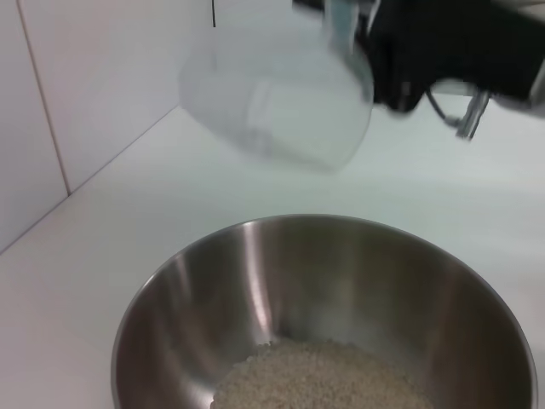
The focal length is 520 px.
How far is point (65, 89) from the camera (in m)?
0.530
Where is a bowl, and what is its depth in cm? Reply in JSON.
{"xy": [366, 285], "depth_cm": 38.0}
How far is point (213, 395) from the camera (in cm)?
34.8
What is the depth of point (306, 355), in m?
0.377
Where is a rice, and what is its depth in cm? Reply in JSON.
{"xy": [290, 375], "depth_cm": 36.4}
